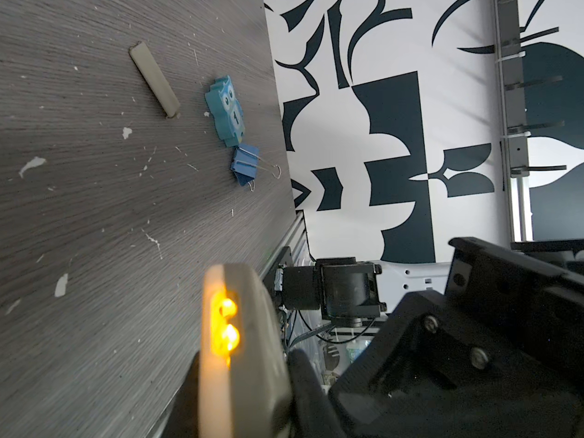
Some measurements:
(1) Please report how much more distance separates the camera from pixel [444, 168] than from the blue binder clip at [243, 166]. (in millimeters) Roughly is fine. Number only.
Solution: 326
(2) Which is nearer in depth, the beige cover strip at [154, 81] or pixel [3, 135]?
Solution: pixel [3, 135]
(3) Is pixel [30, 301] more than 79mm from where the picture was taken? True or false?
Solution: True
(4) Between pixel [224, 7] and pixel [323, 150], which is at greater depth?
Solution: pixel [323, 150]
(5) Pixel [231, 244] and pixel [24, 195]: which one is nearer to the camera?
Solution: pixel [24, 195]
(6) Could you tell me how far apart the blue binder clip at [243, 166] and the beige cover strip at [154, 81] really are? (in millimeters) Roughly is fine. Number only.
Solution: 169
